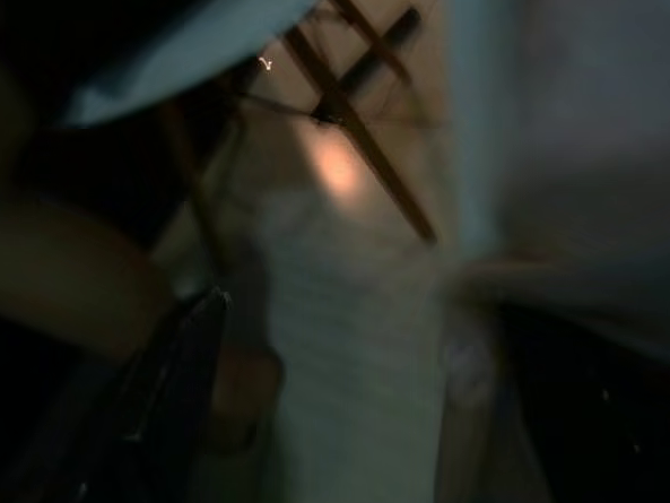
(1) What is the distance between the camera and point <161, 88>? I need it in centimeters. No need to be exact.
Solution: Approximately 37 cm.
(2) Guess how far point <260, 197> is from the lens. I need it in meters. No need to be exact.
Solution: Approximately 0.84 m.
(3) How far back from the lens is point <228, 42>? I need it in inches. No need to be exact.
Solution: Approximately 14 in.
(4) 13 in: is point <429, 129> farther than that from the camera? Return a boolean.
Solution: True
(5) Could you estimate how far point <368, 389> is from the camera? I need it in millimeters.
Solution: Approximately 594 mm.
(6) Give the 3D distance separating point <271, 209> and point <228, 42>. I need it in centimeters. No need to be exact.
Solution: Approximately 49 cm.
